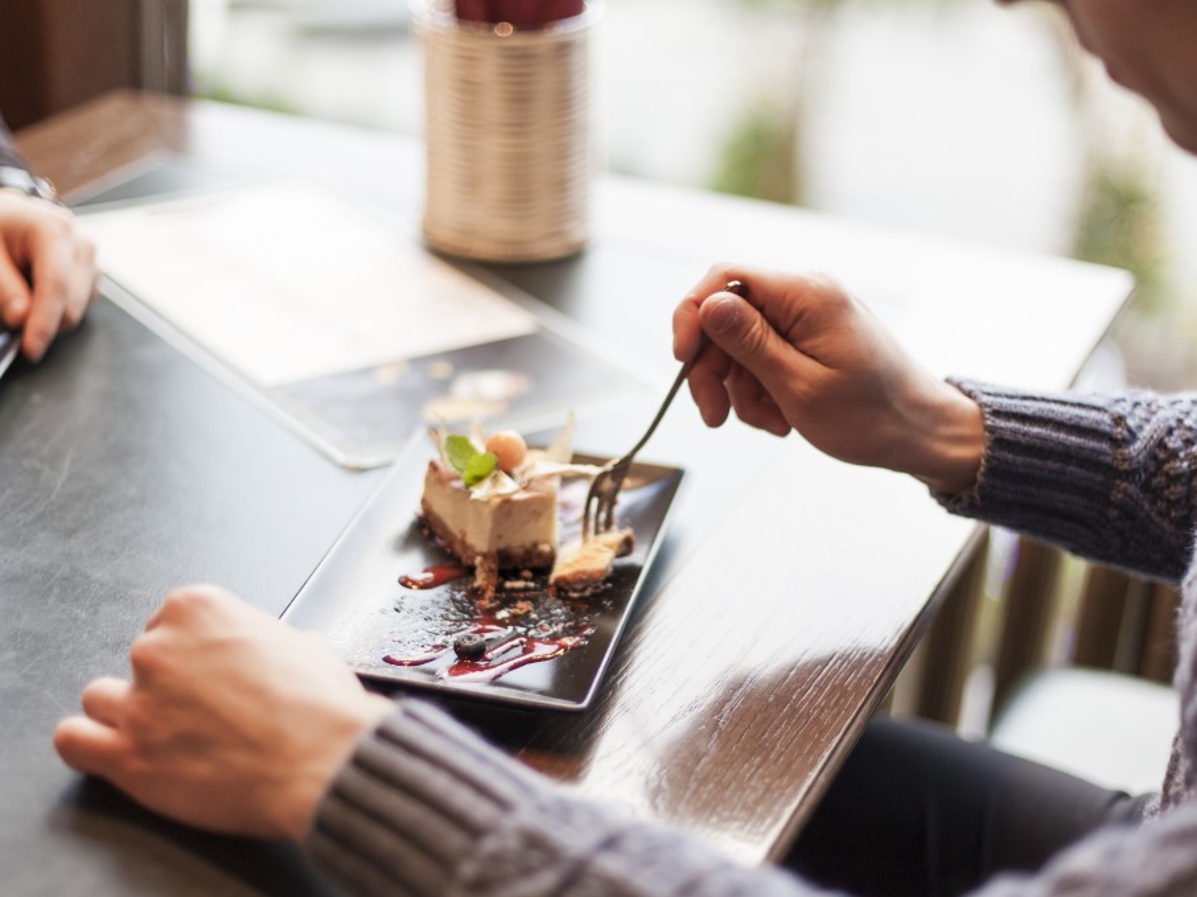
| estimated depth of the silver fork | 112.2 cm |
| the dessert plate at column 441, row 601 physical width | 17.8 cm |
| straight-line distance the cheesecake slice at column 511, row 511 to the silver fork at column 622, row 463 | 8.5 cm |
